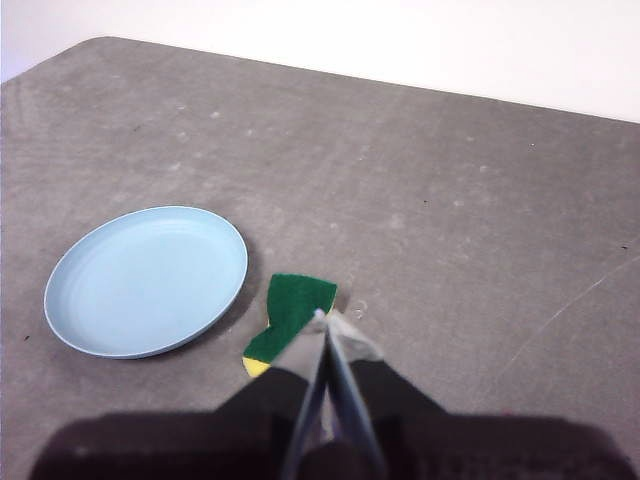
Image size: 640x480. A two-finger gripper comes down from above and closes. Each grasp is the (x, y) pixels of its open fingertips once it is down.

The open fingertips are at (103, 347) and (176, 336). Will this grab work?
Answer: No

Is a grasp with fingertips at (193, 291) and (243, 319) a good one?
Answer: Yes

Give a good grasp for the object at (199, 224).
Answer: [[110, 377], [138, 310]]

